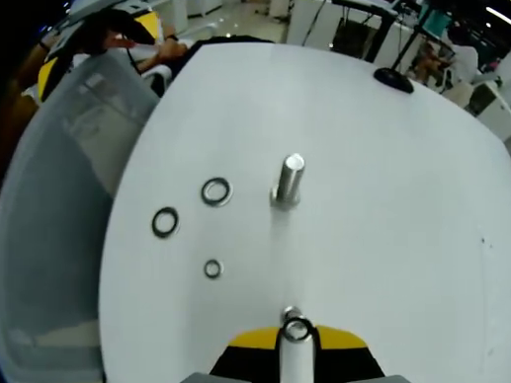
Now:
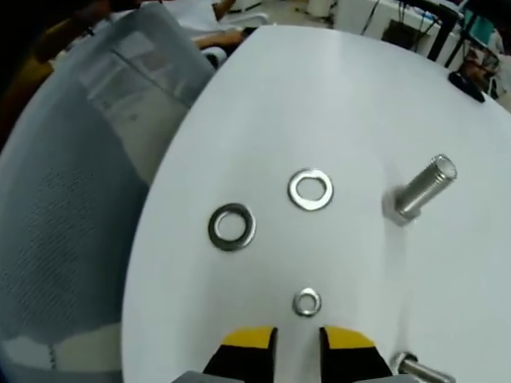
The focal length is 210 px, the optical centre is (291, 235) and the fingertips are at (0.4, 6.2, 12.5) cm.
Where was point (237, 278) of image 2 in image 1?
[170, 256]
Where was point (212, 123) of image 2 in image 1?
[155, 147]
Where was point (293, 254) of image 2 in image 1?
[204, 236]
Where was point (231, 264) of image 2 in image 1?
[166, 247]
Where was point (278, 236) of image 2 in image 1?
[195, 225]
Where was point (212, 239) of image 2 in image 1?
[154, 231]
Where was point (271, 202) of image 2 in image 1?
[190, 202]
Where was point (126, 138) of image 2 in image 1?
[93, 159]
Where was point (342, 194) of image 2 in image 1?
[240, 192]
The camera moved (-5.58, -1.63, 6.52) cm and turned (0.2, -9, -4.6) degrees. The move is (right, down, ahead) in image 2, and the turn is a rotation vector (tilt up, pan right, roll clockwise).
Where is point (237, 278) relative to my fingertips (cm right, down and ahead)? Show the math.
In image 1: (170, 256)
Lens distortion: large, but it has little effect on this depth
Corrected for the turn = (170, 256) rotated by (-0.2, 9, 4.6) degrees = (209, 247)
Shift in y = 247 - 278 = -31 px
Pixels from centre = 247 - 235 = 12 px
Depth = (focal length * move down - pixels from centre * move ahead) / shift = (210 * (-1.63) - 12 * 6.52) / (-31) = (-342.3 - 78.24) / (-31) = -420.54 / (-31) = 13.6 cm
Right of the camera ~ -3.6 cm
Down from the camera ~ 2.9 cm
From the fingertips = (right, down, depth) - fingertips = (-3.6, 2.9, 13.6) - (0.4, 6.2, 12.5) = (-4.0, -3.3, 1.1) cm
Is that point where the fingertips would close? no
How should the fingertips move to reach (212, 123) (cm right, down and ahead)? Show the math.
In image 1: (155, 147)
Lens distortion: too large to triangulate
Estimated depth ~ 17.9 cm
Right of the camera ~ -7.9 cm
Down from the camera ~ -11.2 cm
From the fingertips = (right, down, depth) - fingertips = (-7.9, -11.2, 17.9) - (0.4, 6.2, 12.5) = (-8.3, -17.4, 5.4) cm
Is that point where the fingertips would close? no
